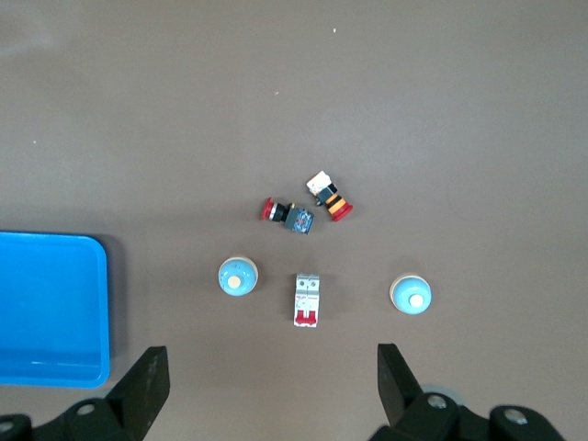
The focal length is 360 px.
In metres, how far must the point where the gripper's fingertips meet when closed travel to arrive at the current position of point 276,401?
0.527

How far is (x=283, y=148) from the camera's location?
565 millimetres

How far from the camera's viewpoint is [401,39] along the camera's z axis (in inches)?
21.13

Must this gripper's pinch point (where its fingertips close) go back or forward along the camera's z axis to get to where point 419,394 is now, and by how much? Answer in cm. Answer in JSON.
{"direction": "back", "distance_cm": 5.2}

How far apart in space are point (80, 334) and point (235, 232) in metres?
0.332

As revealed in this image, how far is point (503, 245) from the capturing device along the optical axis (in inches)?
22.53

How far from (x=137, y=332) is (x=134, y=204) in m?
0.223

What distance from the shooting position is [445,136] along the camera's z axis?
0.553 metres

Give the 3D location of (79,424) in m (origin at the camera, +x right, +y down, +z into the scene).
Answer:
(-0.060, 0.056, 0.097)

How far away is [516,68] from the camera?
0.535 m

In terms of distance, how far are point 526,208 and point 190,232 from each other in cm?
54.5

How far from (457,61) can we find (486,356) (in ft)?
1.583

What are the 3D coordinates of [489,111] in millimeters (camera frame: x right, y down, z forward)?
(298, -171, 545)

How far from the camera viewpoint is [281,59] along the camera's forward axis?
0.547 meters

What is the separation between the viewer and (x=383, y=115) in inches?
21.74

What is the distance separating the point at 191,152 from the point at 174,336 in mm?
316

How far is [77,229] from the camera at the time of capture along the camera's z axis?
594 millimetres

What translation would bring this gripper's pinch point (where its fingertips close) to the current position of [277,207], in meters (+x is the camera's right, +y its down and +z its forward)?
(-0.017, -0.082, 0.385)

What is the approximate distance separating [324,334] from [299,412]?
151mm

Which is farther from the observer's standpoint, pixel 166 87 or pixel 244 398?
pixel 244 398

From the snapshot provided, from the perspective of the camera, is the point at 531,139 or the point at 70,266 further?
the point at 70,266

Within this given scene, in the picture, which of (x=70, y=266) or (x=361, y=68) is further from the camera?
(x=70, y=266)

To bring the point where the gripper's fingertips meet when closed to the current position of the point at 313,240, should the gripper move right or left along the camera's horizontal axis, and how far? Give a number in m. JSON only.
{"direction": "right", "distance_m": 0.040}

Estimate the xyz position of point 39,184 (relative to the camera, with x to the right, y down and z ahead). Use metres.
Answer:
(-0.426, -0.063, 0.586)

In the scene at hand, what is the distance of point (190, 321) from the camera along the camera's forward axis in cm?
60.9
